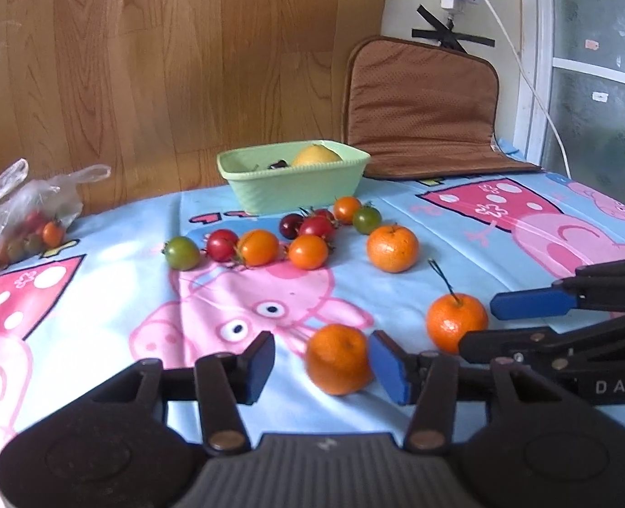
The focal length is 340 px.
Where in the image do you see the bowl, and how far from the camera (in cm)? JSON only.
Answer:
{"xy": [268, 194], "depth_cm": 35.7}

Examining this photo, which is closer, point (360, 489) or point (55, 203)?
point (360, 489)

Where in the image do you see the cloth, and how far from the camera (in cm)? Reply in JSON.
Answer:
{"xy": [90, 310], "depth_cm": 22.7}

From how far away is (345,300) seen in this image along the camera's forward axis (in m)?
0.233

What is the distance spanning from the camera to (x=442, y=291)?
0.237m

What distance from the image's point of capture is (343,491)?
4.4 cm

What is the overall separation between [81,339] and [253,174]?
0.221 metres

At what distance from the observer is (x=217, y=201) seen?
0.423m

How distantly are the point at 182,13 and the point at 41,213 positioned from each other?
335 millimetres

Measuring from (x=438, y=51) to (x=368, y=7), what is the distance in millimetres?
167

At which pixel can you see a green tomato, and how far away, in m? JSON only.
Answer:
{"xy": [180, 252], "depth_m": 0.266}

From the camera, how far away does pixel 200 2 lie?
370 millimetres

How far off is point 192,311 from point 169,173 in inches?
13.56

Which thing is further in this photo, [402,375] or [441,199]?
[441,199]

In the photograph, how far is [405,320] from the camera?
21.2 cm

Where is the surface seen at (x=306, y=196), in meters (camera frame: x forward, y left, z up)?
(0.372, 0.007, 0.063)

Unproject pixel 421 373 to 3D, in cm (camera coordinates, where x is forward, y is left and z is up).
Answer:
(10.0, -3.5, -3.8)

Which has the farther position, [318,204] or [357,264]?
[318,204]

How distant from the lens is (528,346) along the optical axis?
0.425 ft

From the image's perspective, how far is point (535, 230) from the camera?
31.5 cm
